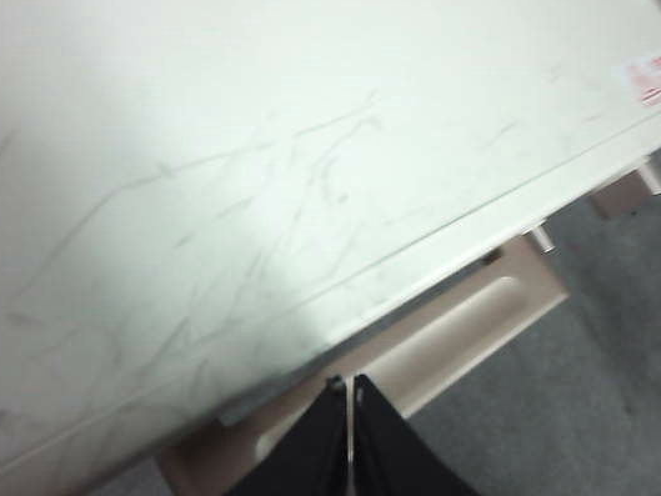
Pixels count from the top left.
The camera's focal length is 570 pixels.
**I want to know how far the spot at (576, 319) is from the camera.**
Depth: 444 millimeters.

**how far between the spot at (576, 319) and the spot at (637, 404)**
My estimate is 79 millimeters.

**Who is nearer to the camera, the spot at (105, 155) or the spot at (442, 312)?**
The spot at (105, 155), I think.

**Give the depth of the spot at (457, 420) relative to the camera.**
It's roughly 374 millimeters from the lens.

